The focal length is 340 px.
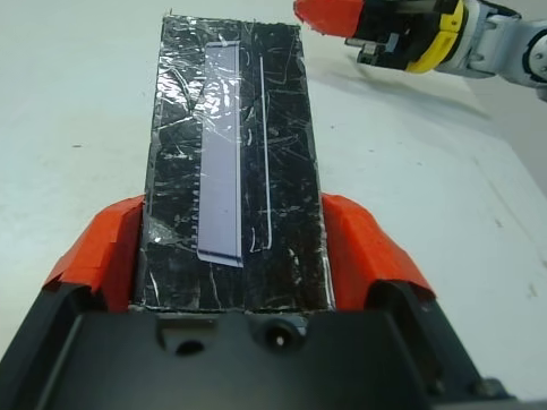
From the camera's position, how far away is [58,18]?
0.243 meters

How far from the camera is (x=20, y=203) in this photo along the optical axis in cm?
12.4

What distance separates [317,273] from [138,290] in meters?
0.052

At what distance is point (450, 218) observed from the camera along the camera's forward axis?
0.222 metres

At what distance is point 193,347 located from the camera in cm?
5.2

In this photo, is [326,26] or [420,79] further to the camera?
[420,79]

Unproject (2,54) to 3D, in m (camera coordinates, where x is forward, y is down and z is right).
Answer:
(0.190, -0.088, -0.158)

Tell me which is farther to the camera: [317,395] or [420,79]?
[420,79]

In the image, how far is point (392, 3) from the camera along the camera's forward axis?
0.927 ft

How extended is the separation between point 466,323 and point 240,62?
0.492ft

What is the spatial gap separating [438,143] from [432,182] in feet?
0.226

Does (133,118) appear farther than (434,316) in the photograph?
Yes

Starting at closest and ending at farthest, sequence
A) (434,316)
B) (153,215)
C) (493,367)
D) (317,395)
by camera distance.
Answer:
(317,395), (434,316), (153,215), (493,367)

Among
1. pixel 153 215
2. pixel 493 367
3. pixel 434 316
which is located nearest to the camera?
pixel 434 316

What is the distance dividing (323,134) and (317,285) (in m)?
0.166

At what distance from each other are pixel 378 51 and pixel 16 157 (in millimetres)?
268

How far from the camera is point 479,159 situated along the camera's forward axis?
0.997 ft

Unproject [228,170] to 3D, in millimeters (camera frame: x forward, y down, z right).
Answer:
(115, -12, -15)

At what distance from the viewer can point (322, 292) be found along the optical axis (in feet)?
0.325

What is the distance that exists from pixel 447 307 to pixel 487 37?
0.244 meters

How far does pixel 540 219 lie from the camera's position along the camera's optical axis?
0.856ft

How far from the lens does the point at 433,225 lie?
8.23 inches

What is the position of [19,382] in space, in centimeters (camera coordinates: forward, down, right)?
(5.1, 3.0, -4.3)
